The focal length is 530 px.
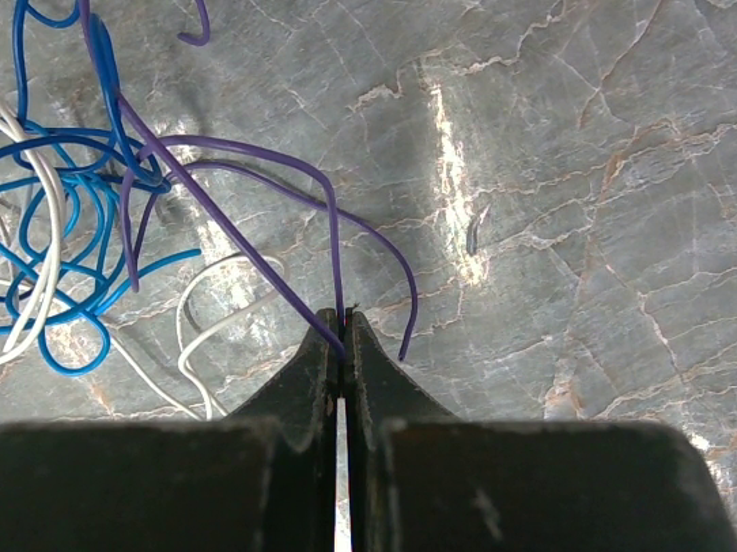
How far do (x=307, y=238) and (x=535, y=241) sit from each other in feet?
0.240

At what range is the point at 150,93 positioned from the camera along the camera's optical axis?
15.5 centimetres

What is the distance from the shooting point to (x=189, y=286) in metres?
0.179

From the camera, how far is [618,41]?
149mm

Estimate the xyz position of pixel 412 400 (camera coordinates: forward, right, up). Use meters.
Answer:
(0.088, 0.007, -0.020)

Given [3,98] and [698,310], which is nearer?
[3,98]

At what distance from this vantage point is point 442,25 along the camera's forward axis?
148 millimetres

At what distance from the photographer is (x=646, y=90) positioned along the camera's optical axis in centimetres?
15.4

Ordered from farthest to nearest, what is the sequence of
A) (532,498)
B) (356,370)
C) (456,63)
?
(456,63)
(356,370)
(532,498)

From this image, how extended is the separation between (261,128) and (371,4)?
0.047 m

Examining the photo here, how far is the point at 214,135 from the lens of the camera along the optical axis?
160 millimetres

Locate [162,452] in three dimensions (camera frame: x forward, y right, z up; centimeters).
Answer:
(3.3, -1.3, -1.1)

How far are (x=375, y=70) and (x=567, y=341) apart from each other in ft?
0.364

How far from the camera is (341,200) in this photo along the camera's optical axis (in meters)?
0.167

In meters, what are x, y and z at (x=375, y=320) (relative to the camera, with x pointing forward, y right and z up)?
(0.184, 0.002, -0.015)

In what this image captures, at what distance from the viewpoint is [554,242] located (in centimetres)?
17.2

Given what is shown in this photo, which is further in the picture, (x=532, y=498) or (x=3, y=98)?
(x=3, y=98)

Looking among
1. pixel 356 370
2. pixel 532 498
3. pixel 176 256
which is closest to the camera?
pixel 532 498

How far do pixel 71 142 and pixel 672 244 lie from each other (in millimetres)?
186

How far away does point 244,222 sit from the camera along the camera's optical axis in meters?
0.170

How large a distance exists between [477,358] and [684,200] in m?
0.082

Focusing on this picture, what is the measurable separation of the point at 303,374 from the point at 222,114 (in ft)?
0.311
